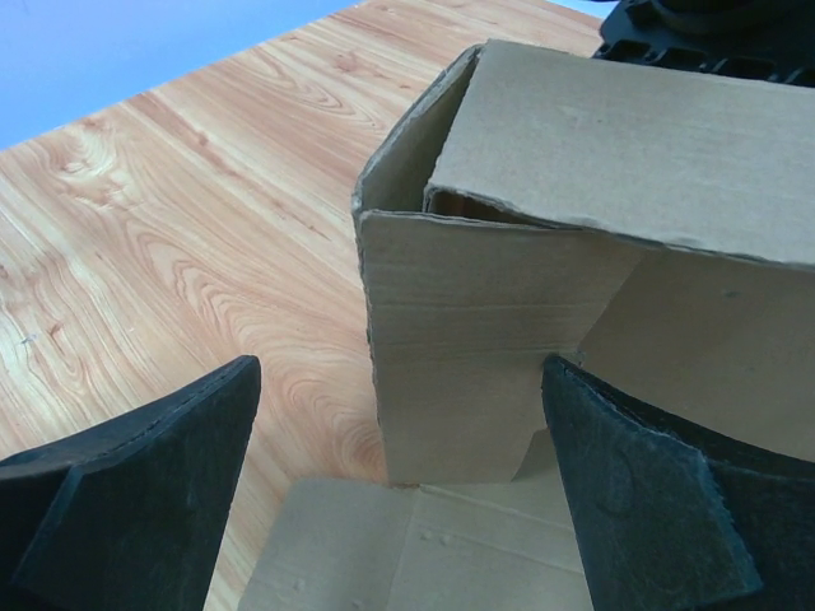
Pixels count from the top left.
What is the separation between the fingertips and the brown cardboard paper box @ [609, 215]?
81 mm

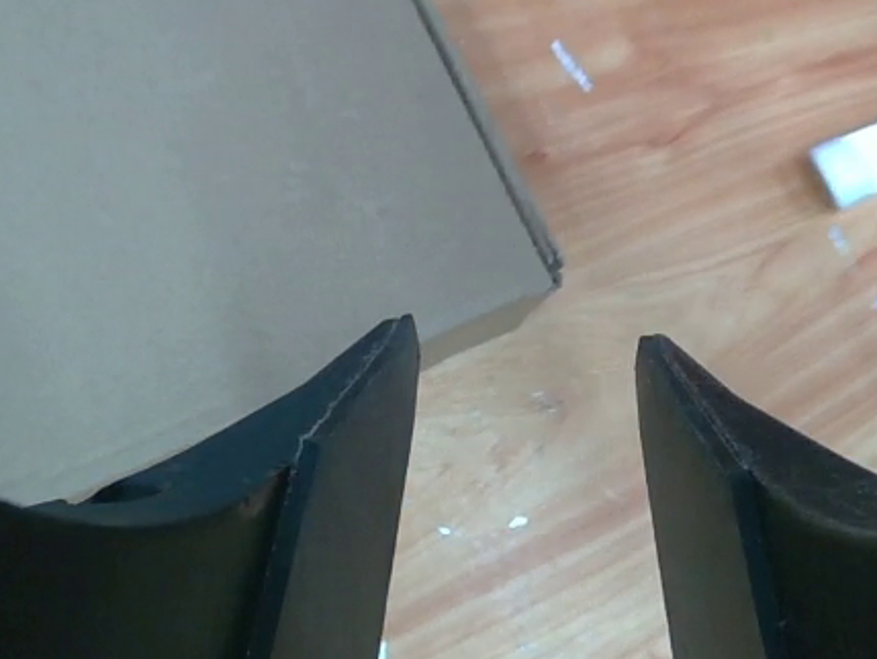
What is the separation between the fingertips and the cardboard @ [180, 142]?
130 mm

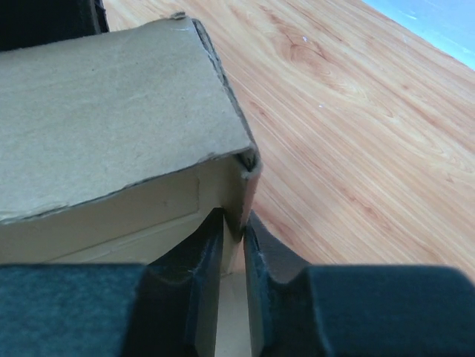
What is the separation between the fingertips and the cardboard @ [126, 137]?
78 mm

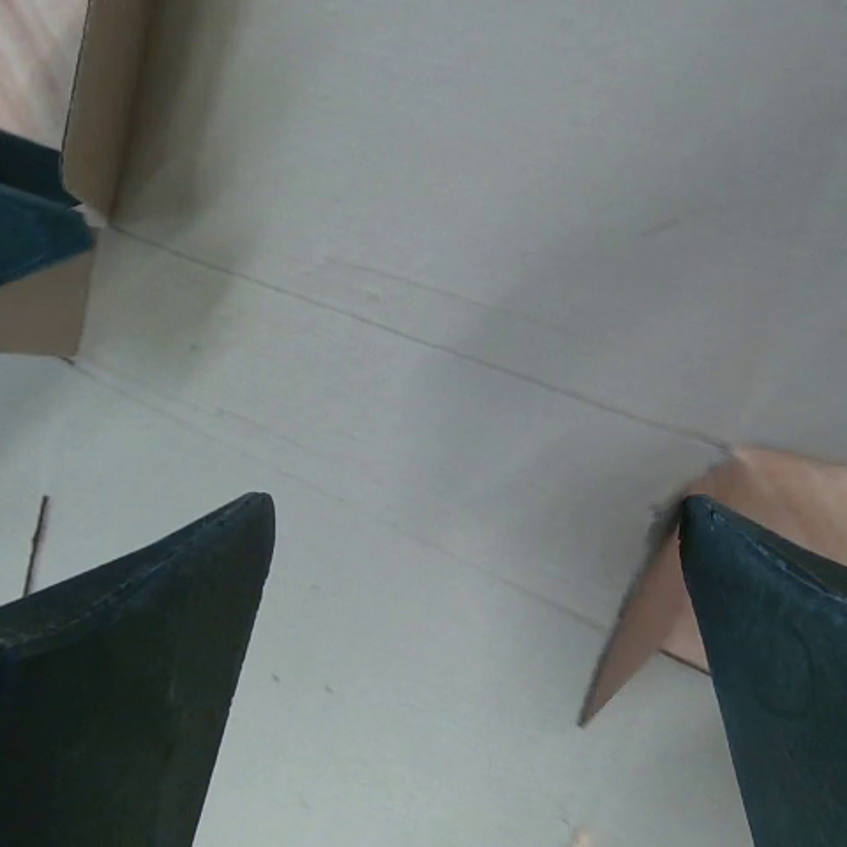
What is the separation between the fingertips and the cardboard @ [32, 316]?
212 mm

